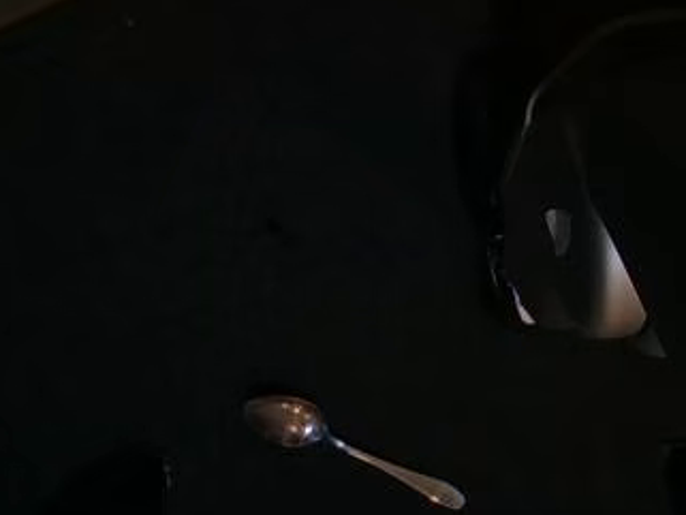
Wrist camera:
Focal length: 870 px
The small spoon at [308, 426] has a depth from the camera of 0.487 m.
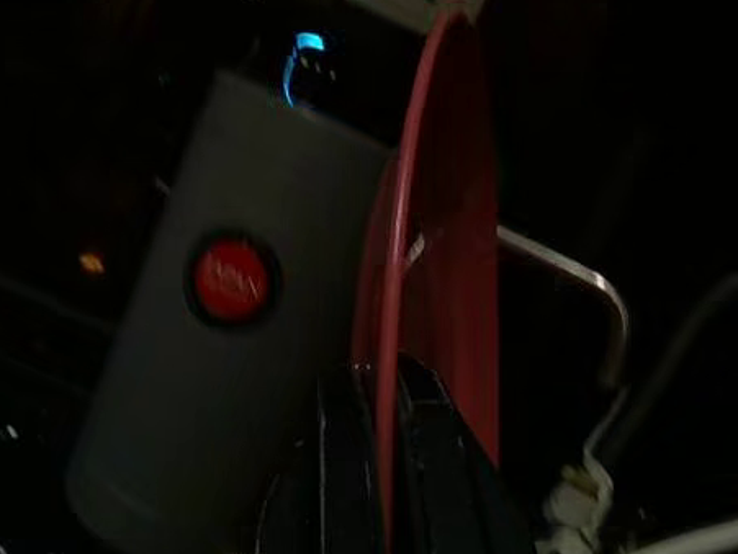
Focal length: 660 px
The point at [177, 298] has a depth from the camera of 0.292 m.
